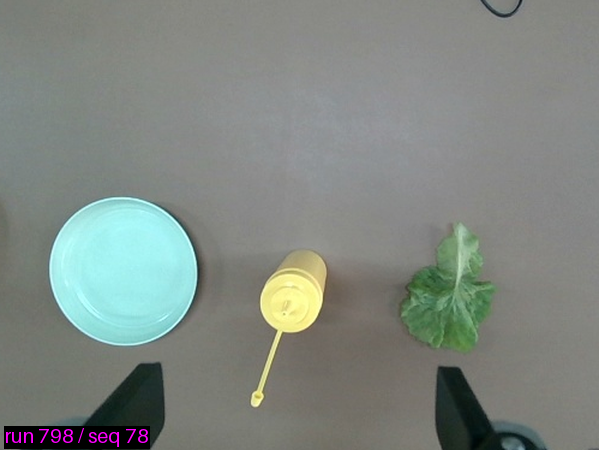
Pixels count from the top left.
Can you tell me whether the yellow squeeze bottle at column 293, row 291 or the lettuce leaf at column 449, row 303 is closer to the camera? yellow squeeze bottle
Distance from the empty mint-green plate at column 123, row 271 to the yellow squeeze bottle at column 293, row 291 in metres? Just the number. 0.301
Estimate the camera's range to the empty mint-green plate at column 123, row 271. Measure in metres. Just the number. 0.656
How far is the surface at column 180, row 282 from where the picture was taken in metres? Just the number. 0.648
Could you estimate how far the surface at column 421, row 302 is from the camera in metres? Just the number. 0.611
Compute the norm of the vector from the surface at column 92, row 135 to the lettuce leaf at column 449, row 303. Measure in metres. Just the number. 0.535
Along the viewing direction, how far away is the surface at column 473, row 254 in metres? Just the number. 0.608
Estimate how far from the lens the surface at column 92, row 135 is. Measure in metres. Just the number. 0.652
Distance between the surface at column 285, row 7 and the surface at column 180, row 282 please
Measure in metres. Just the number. 0.396
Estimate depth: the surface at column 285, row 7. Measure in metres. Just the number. 0.611
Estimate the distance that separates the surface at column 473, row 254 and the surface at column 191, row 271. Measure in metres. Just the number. 0.379
